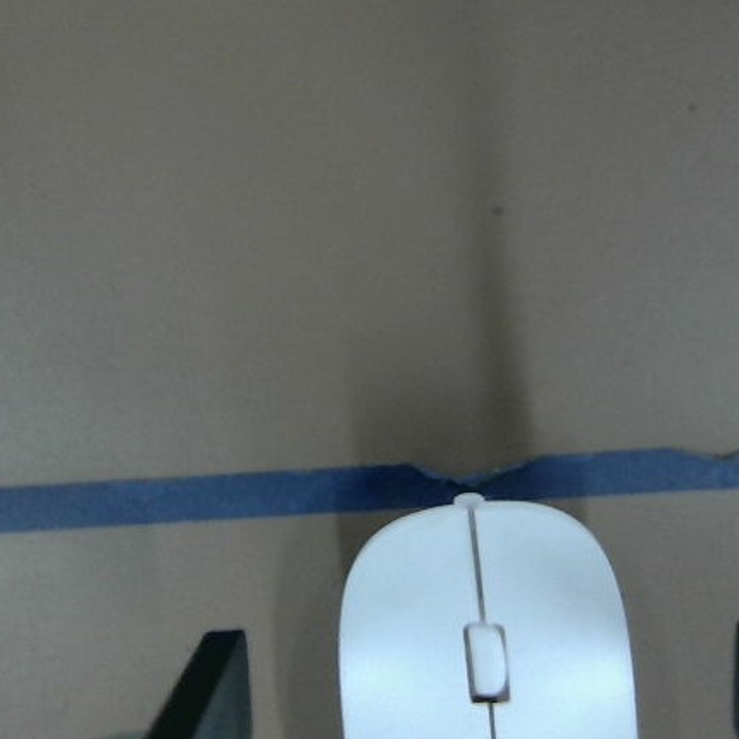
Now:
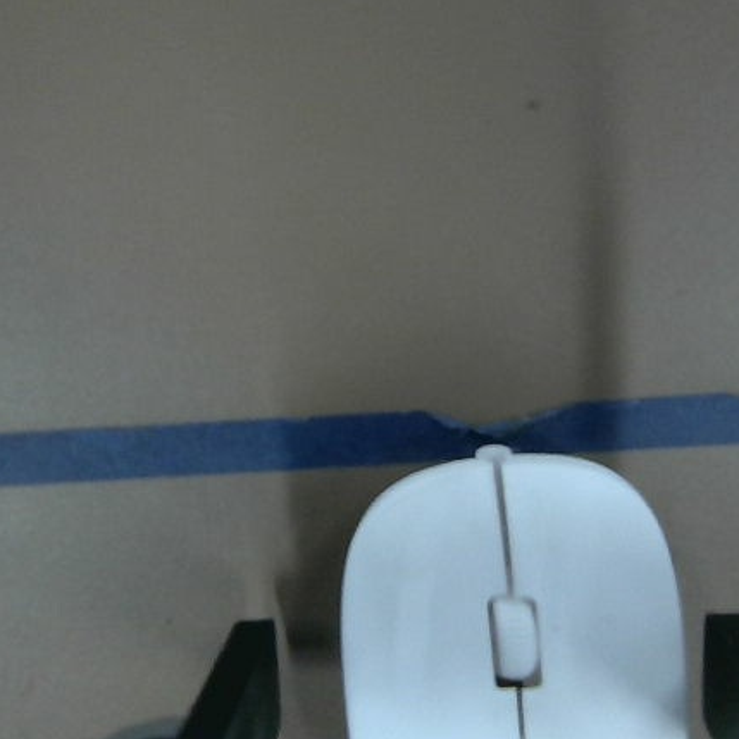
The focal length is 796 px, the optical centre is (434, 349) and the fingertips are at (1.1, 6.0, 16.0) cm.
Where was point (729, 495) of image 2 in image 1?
[673, 535]
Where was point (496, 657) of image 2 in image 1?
[471, 677]
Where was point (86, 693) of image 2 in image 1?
[115, 713]
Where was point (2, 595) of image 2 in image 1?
[43, 625]
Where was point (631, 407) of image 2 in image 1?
[586, 460]
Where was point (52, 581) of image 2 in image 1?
[87, 613]
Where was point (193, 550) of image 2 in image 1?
[210, 585]
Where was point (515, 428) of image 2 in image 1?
[488, 478]
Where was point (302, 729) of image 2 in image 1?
out of view
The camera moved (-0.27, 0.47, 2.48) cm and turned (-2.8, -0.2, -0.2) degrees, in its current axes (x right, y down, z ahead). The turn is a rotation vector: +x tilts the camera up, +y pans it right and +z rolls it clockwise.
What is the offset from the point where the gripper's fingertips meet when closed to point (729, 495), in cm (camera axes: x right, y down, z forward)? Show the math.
In image 1: (673, 535)
Lens distortion: small
Corrected for the turn = (673, 535) rotated by (2.8, 0.2, 0.2) degrees = (673, 495)
Shift in x = 673 - 729 = -56 px
Pixels from centre = 673 - 434 = 239 px
Depth = (focal length · move right - pixels from centre · move ahead) / shift = (796 · (-0.27) - 239 · 2.48) / (-56) = (-214.92 - 592.72) / (-56) = -807.64 / (-56) = 14.4 cm
Right of the camera = (x - centre x) · depth / focal length = (729 - 434) · 14.4 / 796 = 5.3 cm
Down from the camera = (y - centre y) · depth / focal length = (495 - 349) · 14.4 / 796 = 2.6 cm
Offset = (right, down, depth) - fingertips = (5.3, 2.6, 14.4) - (1.1, 6.0, 16.0) = (4.2, -3.4, -1.6) cm
If I closed now, would that point be between the fingertips? no
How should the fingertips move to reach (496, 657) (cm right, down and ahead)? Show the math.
In image 1: (471, 677)
Lens distortion: small
Corrected for the turn = (471, 677) rotated by (2.8, 0.2, 0.2) degrees = (472, 633)
Shift in x = 472 - 496 = -24 px
Pixels from centre = 472 - 434 = 38 px
Depth = (focal length · move right - pixels from centre · move ahead) / shift = (796 · (-0.27) - 38 · 2.48) / (-24) = (-214.92 - 94.24) / (-24) = -309.16 / (-24) = 12.9 cm
Right of the camera = (x - centre x) · depth / focal length = (496 - 434) · 12.9 / 796 = 1.0 cm
Down from the camera = (y - centre y) · depth / focal length = (657 - 349) · 12.9 / 796 = 5.0 cm
Offset = (right, down, depth) - fingertips = (1.0, 5.0, 12.9) - (1.1, 6.0, 16.0) = (-0.1, -1.0, -3.1) cm
If I closed now, would that point be between the fingertips? maybe
